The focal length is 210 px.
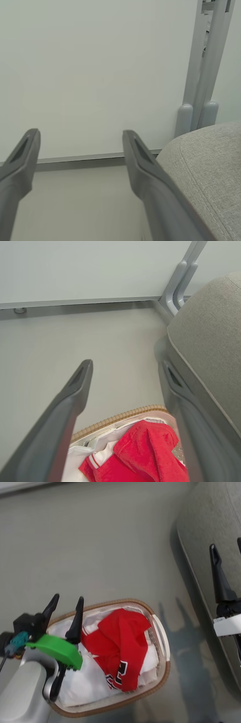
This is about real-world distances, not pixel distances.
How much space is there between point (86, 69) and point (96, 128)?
0.180m

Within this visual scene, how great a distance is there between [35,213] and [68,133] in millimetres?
250

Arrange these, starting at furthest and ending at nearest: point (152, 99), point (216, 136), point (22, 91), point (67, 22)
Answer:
point (152, 99) → point (22, 91) → point (67, 22) → point (216, 136)

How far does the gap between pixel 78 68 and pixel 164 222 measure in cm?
47.7

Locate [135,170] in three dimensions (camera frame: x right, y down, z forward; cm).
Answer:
(0.6, 2.0, 8.8)

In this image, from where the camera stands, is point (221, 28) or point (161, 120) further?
point (161, 120)

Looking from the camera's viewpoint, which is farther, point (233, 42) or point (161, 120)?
point (161, 120)

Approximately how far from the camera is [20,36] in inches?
17.15

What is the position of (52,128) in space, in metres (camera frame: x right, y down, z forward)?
(-0.194, 0.025, 0.583)

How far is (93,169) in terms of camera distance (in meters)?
0.708

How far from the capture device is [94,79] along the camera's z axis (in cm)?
52.5

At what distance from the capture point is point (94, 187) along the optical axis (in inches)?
25.46

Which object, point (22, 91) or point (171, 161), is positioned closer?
point (171, 161)

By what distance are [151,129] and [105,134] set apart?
13.5 cm

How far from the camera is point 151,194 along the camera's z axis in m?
0.078

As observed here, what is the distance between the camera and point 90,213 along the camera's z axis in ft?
1.876

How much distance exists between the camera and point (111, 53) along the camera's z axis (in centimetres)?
49.9

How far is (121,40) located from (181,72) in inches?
6.97

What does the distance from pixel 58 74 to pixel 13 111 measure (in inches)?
6.75

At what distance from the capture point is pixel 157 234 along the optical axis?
7.1 centimetres

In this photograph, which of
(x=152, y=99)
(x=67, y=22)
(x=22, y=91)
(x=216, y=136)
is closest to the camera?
(x=216, y=136)

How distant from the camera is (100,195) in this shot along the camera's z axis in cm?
62.4

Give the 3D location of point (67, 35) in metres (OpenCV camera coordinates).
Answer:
(-0.119, -0.193, 0.457)
